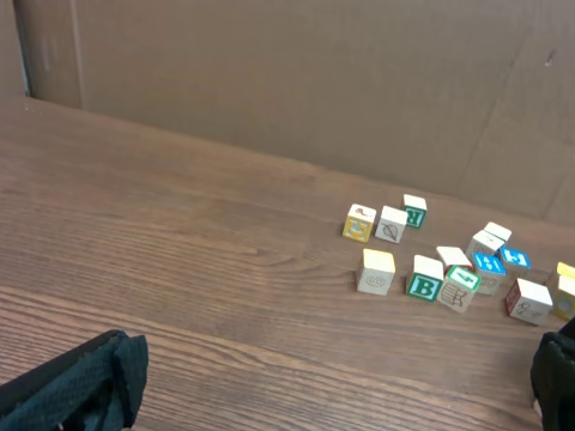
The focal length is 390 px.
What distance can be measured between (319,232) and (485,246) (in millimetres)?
194

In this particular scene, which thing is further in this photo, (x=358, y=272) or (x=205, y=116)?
(x=205, y=116)

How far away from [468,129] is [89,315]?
53.0 centimetres

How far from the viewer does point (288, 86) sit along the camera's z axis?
60.3 cm

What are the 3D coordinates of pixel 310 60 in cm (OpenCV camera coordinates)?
(3.5, -22.9, 57.4)

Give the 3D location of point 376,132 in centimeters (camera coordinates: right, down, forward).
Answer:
(14.0, -13.0, 59.8)

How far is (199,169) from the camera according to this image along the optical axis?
1.796 feet

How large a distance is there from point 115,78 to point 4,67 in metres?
0.17

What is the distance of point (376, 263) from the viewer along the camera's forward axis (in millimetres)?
367

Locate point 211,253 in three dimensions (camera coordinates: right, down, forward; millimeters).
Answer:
(-74, 37, 393)

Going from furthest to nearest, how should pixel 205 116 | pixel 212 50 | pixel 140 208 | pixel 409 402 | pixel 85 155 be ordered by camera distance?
1. pixel 205 116
2. pixel 212 50
3. pixel 85 155
4. pixel 140 208
5. pixel 409 402

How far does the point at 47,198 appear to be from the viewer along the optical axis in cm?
43.3

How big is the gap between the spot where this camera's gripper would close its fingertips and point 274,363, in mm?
213

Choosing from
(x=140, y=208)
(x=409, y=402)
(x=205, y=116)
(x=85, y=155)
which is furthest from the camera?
(x=205, y=116)

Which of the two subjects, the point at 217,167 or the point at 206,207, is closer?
the point at 206,207

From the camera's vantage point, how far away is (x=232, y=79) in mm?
622

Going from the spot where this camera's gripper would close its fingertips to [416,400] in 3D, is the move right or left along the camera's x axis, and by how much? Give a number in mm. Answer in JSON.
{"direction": "right", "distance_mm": 87}

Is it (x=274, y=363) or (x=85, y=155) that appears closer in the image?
(x=274, y=363)

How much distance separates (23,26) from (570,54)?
844mm

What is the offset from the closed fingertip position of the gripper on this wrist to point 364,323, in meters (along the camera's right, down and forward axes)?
(0.060, 0.062, 0.245)

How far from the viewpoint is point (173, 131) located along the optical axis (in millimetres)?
696

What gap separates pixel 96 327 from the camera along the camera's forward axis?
0.30 m

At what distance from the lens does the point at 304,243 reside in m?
0.43

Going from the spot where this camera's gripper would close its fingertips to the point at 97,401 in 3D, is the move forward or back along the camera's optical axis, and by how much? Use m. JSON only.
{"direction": "back", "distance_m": 0.019}

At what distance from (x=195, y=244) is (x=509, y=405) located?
31.1 centimetres

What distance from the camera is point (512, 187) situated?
1.906 ft
